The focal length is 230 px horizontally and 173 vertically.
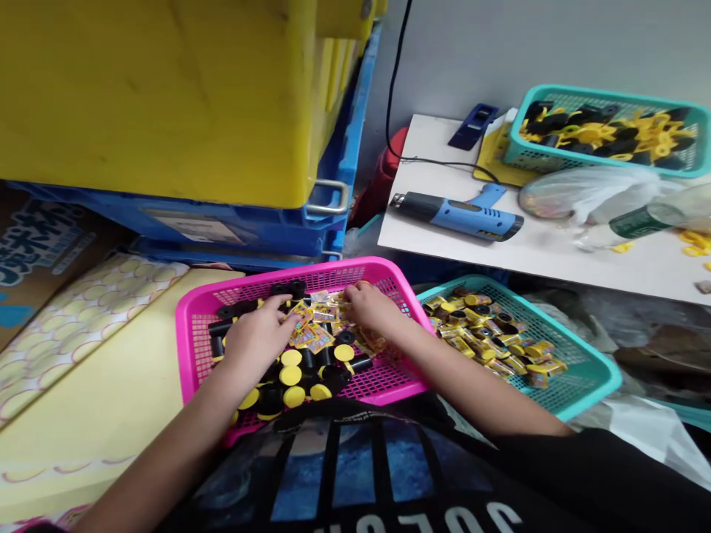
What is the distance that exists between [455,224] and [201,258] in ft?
1.700

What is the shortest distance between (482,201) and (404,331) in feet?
1.433

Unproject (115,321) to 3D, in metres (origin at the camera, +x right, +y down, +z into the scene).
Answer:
(-0.393, 0.120, 0.329)

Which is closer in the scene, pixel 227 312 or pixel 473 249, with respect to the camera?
pixel 227 312

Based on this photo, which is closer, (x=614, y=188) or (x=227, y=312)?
(x=227, y=312)

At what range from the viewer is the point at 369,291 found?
0.395m

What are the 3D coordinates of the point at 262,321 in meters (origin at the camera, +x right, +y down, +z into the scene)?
(-0.111, 0.086, 0.262)

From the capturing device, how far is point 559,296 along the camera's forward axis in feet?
2.247

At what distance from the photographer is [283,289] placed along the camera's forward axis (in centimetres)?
36.4

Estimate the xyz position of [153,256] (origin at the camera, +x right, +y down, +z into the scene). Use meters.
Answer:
(-0.416, -0.027, 0.427)

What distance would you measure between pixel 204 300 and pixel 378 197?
0.606m

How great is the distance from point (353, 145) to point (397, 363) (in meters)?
0.432

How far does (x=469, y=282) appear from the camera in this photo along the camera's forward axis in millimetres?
646

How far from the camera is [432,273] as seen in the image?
0.685 m

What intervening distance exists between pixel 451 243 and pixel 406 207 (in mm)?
134

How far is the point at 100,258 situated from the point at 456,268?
0.885 meters

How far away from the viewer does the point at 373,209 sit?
2.598 ft

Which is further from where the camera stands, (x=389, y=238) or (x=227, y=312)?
(x=389, y=238)

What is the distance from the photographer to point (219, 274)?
43.9 centimetres

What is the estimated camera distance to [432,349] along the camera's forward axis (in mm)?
308

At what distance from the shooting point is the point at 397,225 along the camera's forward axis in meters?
0.502
